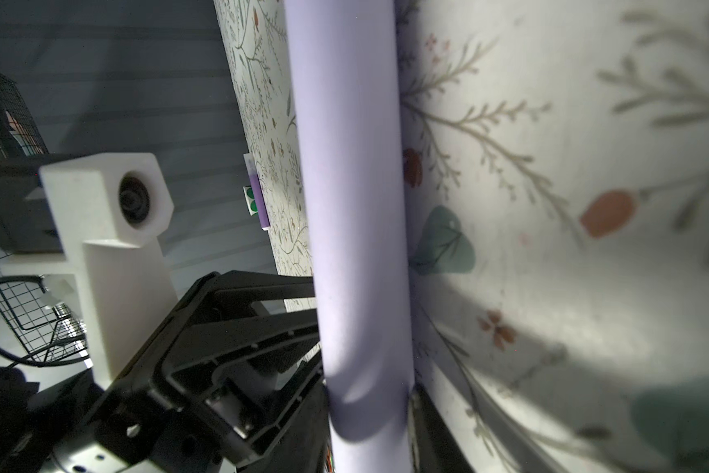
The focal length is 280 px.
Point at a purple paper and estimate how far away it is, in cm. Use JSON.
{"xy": [362, 221], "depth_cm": 7.5}
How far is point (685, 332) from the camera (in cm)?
3.9
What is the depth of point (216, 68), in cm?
52.2
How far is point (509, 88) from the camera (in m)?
0.052
